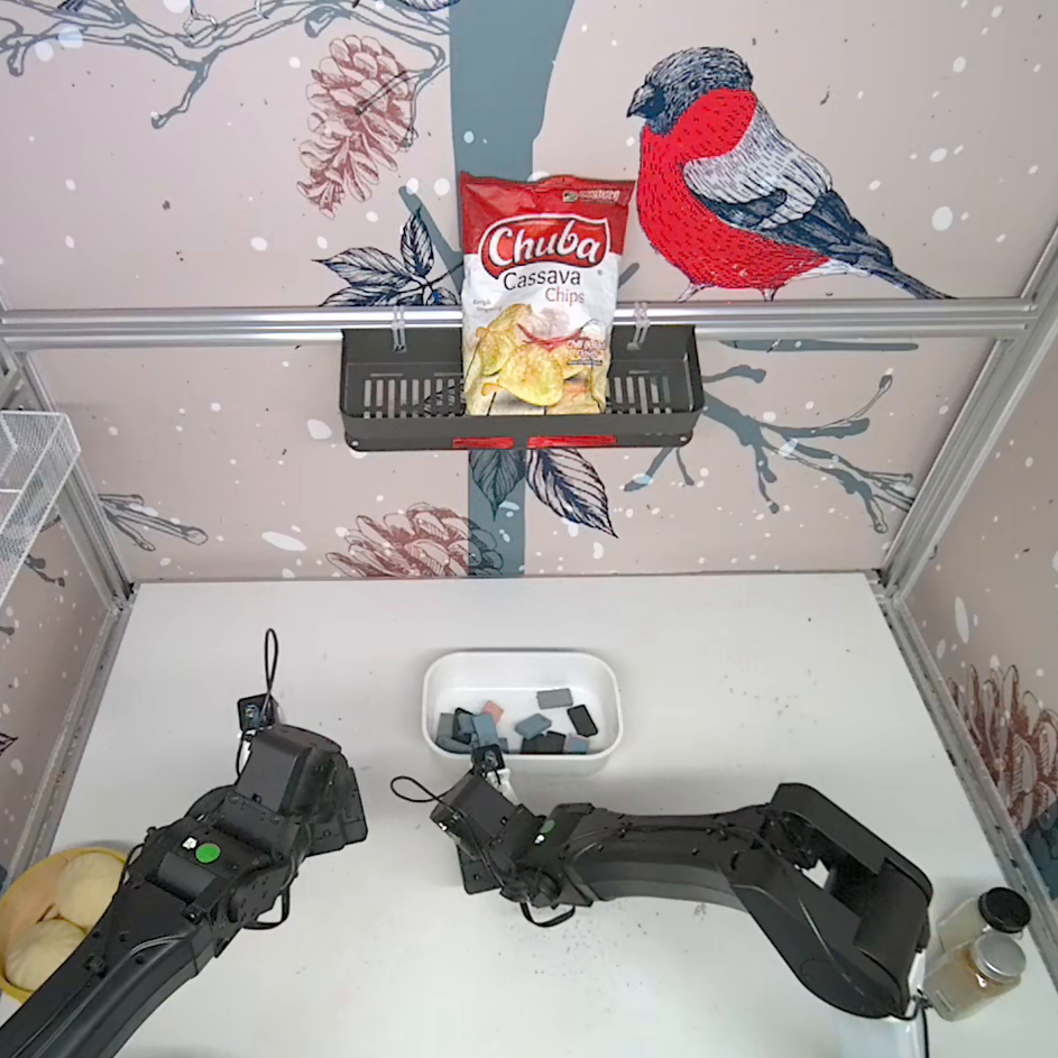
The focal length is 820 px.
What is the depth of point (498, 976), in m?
0.863
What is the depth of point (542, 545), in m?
1.238
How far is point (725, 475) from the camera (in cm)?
117.0
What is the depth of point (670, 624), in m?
1.202
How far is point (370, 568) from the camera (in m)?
1.262
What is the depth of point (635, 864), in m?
0.603
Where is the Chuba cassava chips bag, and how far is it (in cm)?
(539, 323), 86.7 cm
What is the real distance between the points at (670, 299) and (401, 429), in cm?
35.5
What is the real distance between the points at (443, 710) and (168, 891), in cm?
56.8
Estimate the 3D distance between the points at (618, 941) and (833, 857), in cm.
38.2
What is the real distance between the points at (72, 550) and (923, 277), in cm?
115.9
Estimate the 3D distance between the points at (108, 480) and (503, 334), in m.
0.614
